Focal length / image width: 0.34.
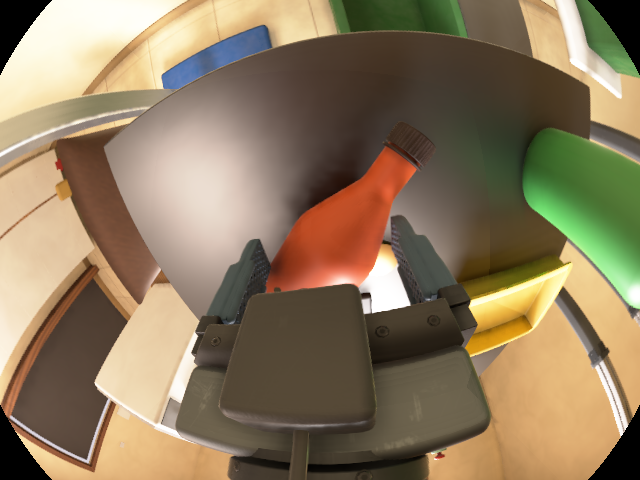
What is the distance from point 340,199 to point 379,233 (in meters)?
0.034

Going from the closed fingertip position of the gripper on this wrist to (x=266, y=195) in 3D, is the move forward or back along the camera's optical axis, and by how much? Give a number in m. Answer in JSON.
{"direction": "forward", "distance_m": 0.026}

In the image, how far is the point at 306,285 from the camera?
14.6 centimetres

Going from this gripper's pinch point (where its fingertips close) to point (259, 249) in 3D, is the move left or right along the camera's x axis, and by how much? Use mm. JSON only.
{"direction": "left", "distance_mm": 48}

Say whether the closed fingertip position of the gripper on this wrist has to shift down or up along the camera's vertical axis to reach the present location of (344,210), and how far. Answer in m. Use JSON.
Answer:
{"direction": "up", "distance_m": 0.021}

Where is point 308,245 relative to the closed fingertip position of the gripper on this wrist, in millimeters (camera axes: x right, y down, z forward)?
(-12, 1, -19)

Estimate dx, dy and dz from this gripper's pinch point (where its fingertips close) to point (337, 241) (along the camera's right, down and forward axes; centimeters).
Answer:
(0.6, -0.1, -2.4)

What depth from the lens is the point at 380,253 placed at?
0.201 metres

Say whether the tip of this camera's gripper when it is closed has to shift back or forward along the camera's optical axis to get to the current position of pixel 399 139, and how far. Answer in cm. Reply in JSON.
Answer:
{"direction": "back", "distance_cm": 4.2}

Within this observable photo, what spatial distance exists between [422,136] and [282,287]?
139mm

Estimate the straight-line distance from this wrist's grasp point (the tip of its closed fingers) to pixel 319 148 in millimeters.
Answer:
74

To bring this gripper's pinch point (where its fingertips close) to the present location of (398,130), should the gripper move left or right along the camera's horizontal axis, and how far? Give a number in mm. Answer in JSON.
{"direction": "right", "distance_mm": 44}

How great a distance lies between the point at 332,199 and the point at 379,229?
0.037m

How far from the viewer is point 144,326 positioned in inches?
36.51

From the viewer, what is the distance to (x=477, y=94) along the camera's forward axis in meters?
0.120

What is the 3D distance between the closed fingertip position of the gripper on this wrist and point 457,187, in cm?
13.3

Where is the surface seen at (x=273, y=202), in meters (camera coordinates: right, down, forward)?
(-0.041, -0.033, 0.187)

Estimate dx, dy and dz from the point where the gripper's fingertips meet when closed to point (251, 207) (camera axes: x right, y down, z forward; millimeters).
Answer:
(-68, -32, 32)

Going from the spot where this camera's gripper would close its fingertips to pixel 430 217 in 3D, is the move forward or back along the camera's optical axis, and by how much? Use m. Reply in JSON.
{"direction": "forward", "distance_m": 0.029}

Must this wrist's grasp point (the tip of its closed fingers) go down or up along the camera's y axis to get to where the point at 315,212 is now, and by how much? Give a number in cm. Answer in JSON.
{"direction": "up", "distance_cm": 2.1}
